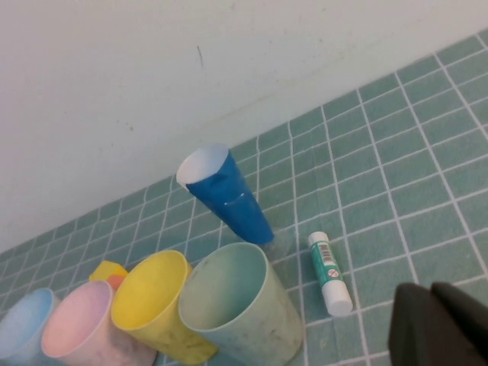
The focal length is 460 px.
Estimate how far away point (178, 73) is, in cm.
58.2
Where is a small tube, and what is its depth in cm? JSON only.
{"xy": [336, 295], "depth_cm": 35.6}
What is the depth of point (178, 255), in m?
0.39
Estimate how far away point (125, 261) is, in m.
0.57
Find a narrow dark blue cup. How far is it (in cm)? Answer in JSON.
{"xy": [209, 173], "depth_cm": 40.9}
